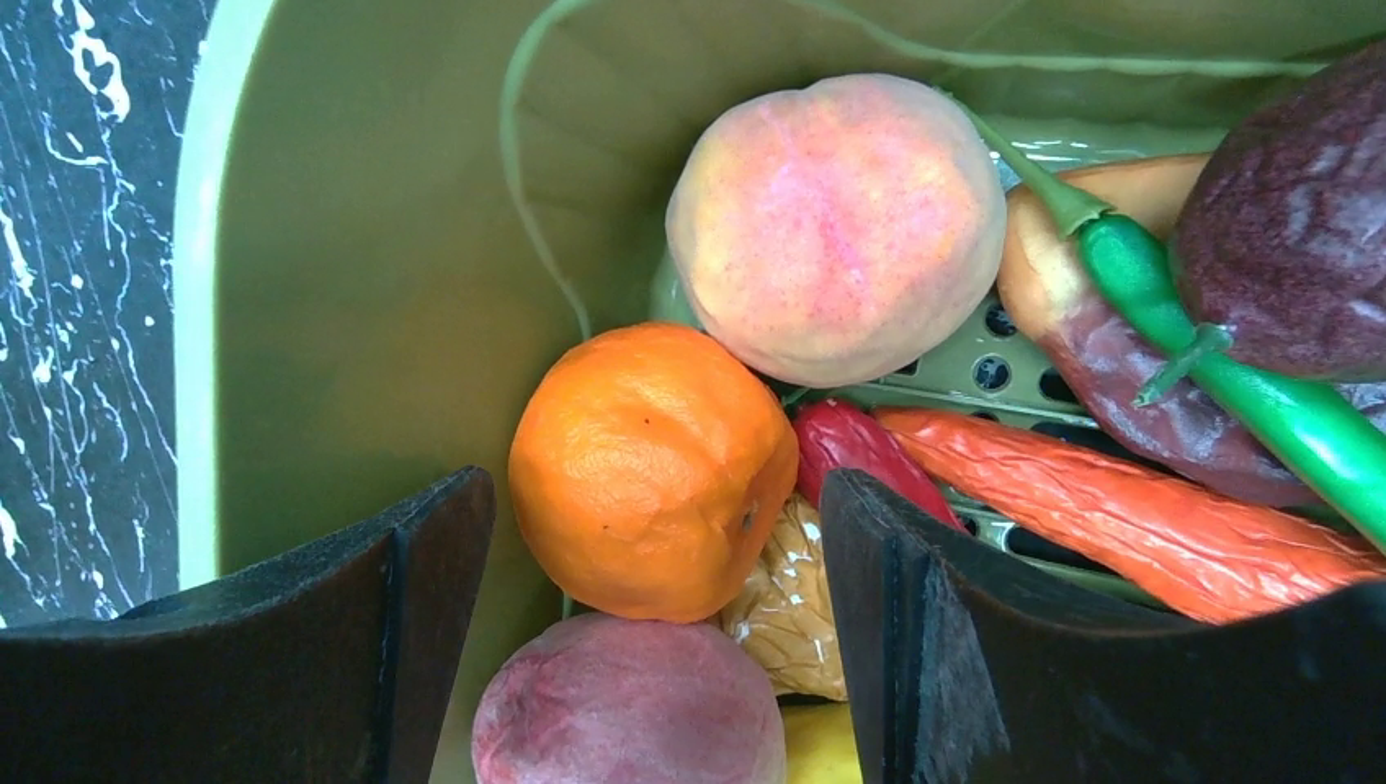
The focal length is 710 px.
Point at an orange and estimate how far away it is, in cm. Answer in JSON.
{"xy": [656, 445], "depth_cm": 14.7}
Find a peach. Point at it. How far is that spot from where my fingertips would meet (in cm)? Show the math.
Where the fingertips would meet: at (654, 481), depth: about 14.9 cm
Peach: at (834, 219), depth: about 14.1 cm
Forward = object depth - fingertip depth = 14.1 - 14.9 = -0.8 cm
Right of the fingertips: about 3.6 cm
Down from the fingertips: about -5.3 cm
Total distance = sqrt(forward^2 + right^2 + down^2) = sqrt((-0.8)^2 + 3.6^2 + (-5.3)^2) = 6.5 cm
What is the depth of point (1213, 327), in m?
0.128
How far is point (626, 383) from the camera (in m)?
0.153
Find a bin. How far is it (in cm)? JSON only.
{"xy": [378, 319], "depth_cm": 11.9}
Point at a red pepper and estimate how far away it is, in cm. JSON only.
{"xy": [844, 440], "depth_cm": 18.9}
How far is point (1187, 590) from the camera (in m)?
0.168
